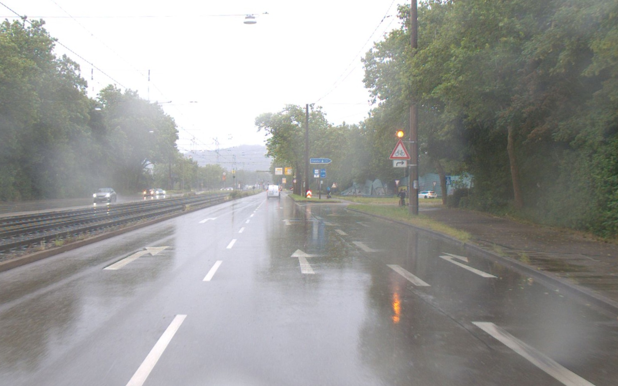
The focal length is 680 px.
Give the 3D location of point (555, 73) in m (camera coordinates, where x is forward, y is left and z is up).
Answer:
(25.87, -9.32, 4.32)

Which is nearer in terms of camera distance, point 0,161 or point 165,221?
point 165,221

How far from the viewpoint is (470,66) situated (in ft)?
95.4

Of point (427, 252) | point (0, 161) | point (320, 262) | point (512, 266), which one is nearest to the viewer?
point (512, 266)

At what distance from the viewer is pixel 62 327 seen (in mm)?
7389

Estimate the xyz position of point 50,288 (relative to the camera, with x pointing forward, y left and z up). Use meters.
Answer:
(9.88, 3.82, -1.35)

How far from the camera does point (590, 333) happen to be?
772 centimetres

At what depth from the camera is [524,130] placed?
26653 mm

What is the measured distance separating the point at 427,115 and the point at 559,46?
22.4 metres

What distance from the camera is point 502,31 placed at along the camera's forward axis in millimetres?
29134

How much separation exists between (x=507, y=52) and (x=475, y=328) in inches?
894

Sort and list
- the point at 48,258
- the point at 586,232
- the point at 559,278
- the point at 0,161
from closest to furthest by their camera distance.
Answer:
the point at 559,278 → the point at 48,258 → the point at 586,232 → the point at 0,161

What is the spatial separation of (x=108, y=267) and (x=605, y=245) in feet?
42.1

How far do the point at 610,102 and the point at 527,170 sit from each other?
523 inches

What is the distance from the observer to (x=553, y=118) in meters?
25.3

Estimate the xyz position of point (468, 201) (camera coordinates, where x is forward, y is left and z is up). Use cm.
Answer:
(4988, -1170, -62)

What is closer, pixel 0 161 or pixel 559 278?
pixel 559 278

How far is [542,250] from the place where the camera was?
55.2ft

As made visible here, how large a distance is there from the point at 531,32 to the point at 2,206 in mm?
44029

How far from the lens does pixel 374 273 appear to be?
36.9 metres

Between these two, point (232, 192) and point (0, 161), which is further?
point (232, 192)

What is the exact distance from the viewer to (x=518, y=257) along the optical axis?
49.6ft

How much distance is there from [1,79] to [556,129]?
49.3 m
